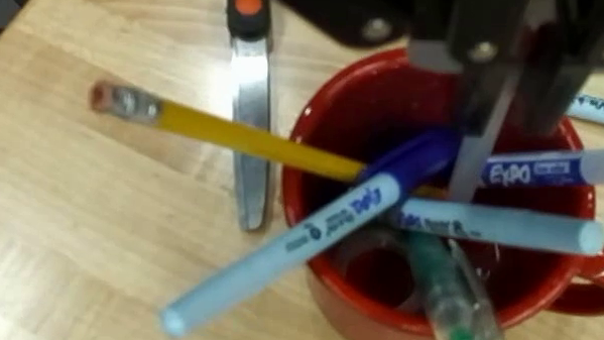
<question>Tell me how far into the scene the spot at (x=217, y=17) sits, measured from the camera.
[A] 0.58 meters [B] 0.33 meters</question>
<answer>B</answer>
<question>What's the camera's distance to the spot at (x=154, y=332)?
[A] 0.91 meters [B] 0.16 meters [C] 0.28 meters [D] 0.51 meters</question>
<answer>C</answer>
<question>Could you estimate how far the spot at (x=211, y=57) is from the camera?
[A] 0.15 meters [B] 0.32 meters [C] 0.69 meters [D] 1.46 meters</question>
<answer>B</answer>
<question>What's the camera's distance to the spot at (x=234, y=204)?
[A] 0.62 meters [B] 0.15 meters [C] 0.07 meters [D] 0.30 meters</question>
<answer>D</answer>
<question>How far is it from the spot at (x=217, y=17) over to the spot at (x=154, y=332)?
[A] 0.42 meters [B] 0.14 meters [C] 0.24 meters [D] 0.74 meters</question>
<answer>B</answer>
